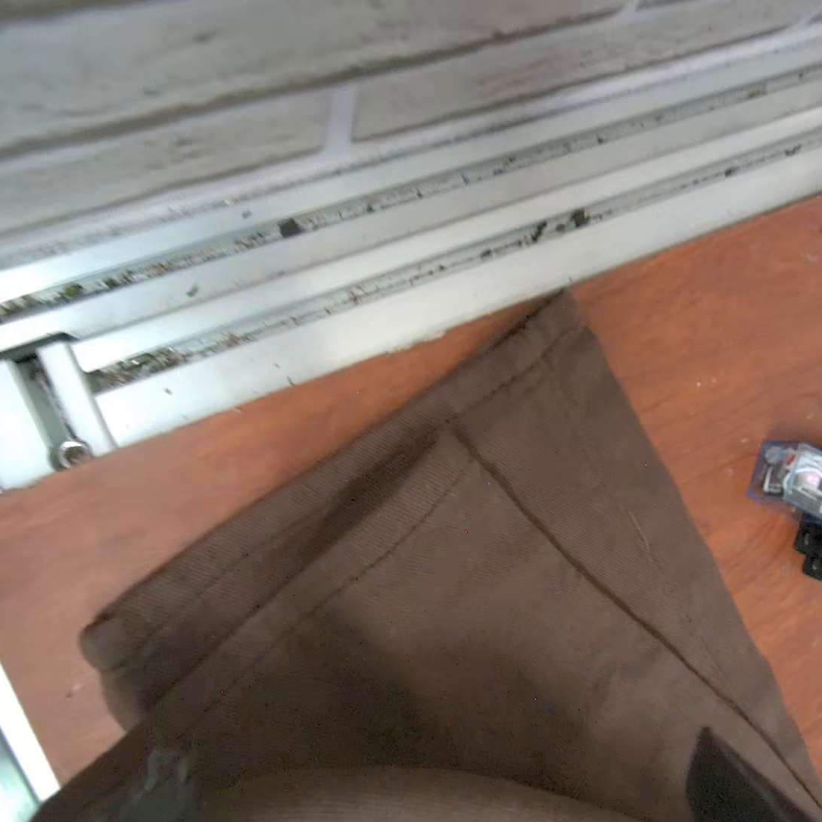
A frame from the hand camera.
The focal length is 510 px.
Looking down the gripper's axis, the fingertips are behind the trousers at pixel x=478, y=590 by 3.9 inches.
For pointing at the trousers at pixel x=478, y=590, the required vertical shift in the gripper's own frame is down.
